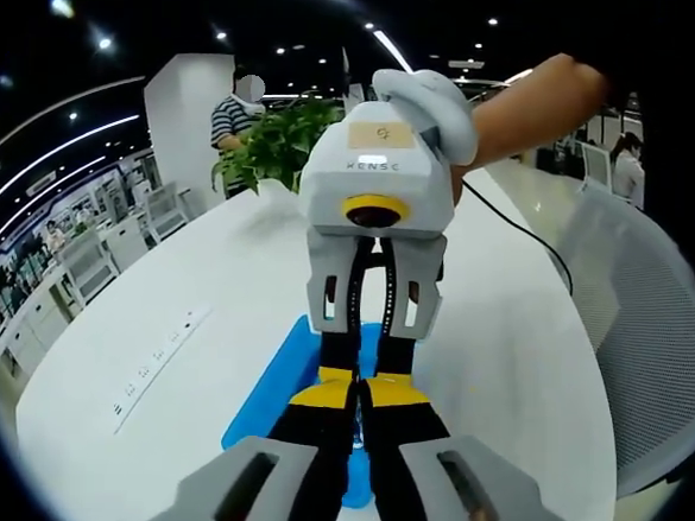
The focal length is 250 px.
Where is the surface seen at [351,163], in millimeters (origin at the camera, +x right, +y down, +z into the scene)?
(1, -35, 85)

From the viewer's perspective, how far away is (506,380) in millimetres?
197

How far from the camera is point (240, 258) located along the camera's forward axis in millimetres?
530

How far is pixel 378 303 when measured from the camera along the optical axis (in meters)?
0.339

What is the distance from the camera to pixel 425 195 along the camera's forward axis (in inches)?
3.45

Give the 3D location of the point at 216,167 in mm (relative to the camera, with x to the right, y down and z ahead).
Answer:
(-346, -245, 568)

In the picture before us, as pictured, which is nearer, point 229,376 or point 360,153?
point 360,153

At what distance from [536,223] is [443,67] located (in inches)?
163.22

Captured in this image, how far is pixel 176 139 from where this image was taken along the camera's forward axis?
2.271 meters

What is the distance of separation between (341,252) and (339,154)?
72 millimetres

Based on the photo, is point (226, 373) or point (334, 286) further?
point (226, 373)

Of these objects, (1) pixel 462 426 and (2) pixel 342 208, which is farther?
(1) pixel 462 426

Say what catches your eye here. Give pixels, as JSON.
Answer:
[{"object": "tweezers", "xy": [358, 429]}]

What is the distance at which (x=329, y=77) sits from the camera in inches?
161.50

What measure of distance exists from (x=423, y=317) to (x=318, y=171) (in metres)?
0.098

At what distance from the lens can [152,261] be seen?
2.114 ft

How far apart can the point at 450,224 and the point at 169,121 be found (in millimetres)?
3341

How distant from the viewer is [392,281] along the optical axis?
14.8 centimetres
